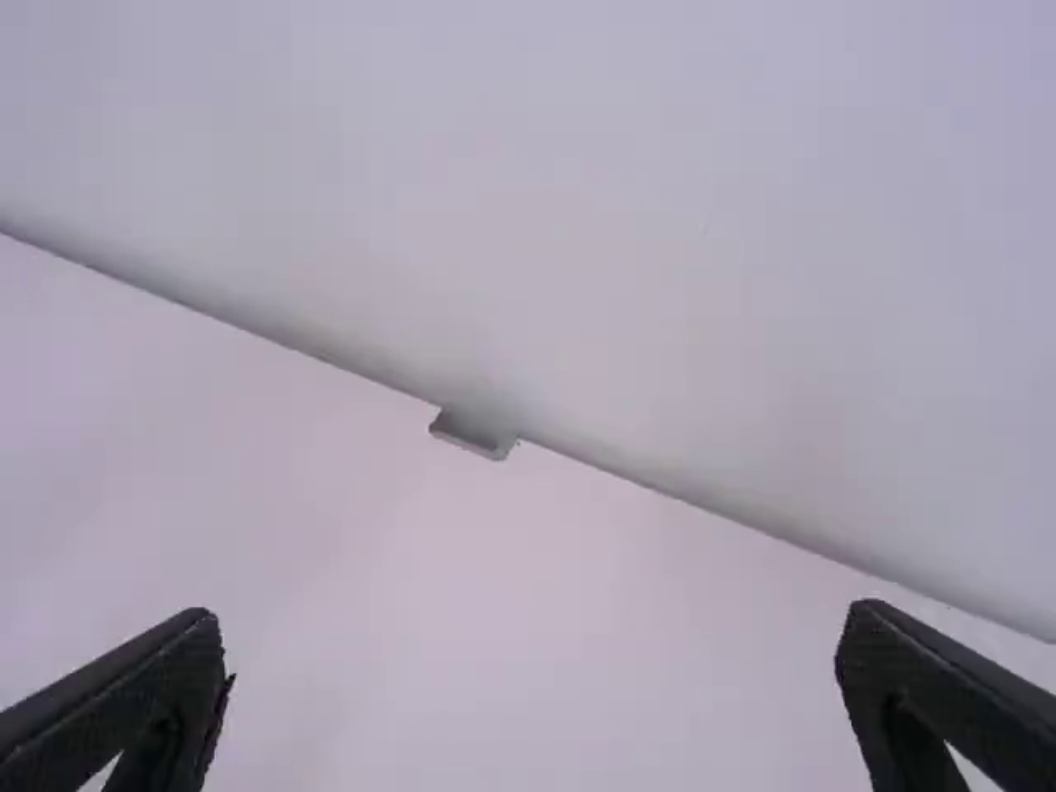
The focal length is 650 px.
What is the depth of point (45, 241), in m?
0.639
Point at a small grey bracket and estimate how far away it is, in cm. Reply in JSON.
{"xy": [456, 429], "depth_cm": 51.3}
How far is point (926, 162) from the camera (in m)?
0.316
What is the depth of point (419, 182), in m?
0.436
